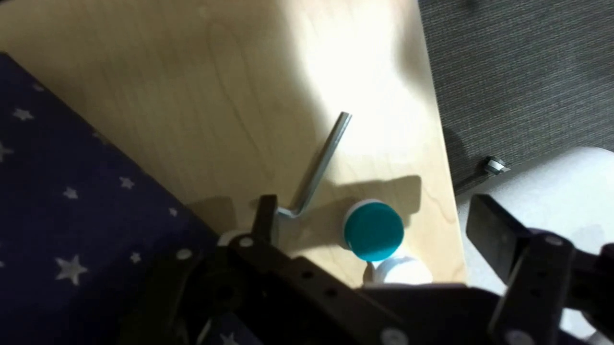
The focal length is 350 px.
What is the depth value of the bag @ x=72, y=192? Write numbers in words. One hundred fifteen millimetres.
Could you check if point x=376, y=236 is closer to the camera than 90 millimetres? Yes or no? No.
Estimate how far from the lens point x=155, y=138 is. Write numbers in words. One hundred fifty-seven millimetres.
How much further from the lens than point x=536, y=244 is point x=252, y=162? Write numbers in words. Fifty-five millimetres.
If you measured from the camera, would point x=216, y=58 or point x=491, y=88 be closer? Point x=216, y=58.
How long would a straight line from the bag @ x=72, y=192 to point x=216, y=58 be? Write numbers in words. Seventy-eight millimetres.
Compute the depth of point x=381, y=197 in camera coordinates. Write numbers in words. One hundred ninety millimetres.
